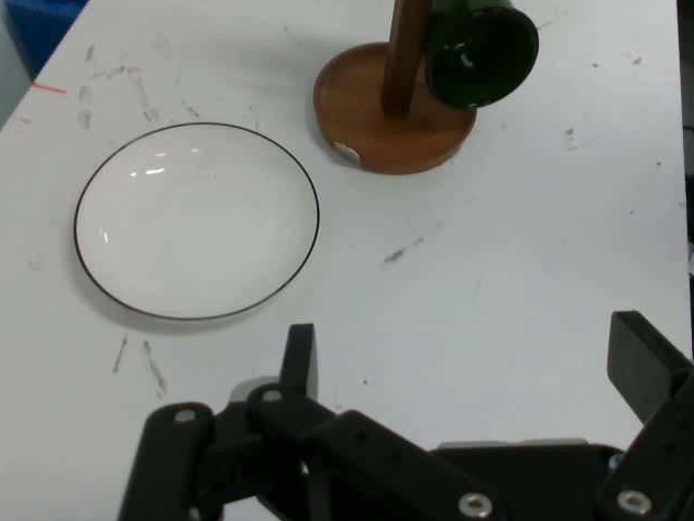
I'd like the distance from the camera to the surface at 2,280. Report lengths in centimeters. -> 50.8 centimeters.
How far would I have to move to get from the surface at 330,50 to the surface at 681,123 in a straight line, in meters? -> 0.347 meters.
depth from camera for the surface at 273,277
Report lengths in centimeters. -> 51.7 centimeters.
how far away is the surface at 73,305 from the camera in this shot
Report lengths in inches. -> 19.7 inches.
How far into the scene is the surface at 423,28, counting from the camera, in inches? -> 20.6 inches.
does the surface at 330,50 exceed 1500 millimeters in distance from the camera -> No.
